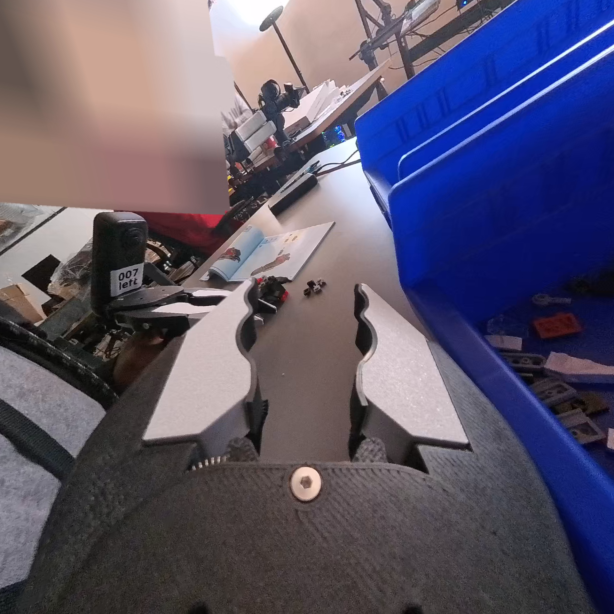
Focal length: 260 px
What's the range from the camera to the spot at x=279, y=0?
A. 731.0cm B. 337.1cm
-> B.
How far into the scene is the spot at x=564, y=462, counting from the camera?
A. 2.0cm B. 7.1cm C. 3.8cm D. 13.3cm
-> B.
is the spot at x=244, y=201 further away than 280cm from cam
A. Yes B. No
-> B.
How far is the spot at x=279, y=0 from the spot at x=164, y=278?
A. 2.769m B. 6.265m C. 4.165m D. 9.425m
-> C.
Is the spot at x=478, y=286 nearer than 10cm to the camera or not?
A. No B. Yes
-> A.
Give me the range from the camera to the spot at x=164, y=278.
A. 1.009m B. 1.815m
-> B.
